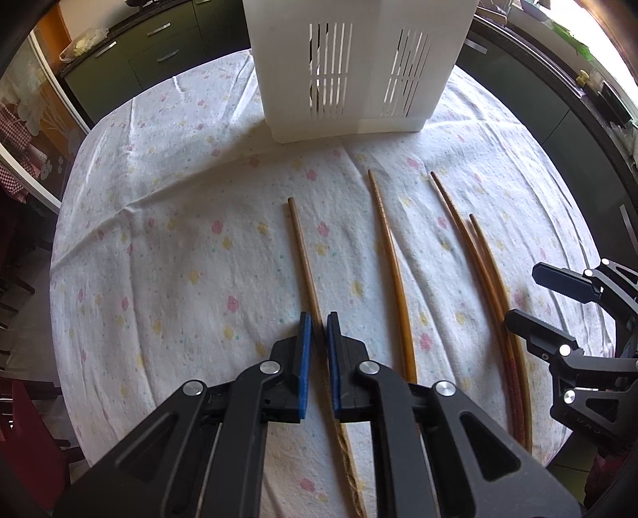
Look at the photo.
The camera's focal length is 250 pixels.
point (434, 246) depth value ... 14.6 centimeters
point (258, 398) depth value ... 6.4 centimeters
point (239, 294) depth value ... 13.5 centimeters
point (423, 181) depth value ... 16.3 centimeters
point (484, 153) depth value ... 18.0 centimeters
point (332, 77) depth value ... 12.1 centimeters
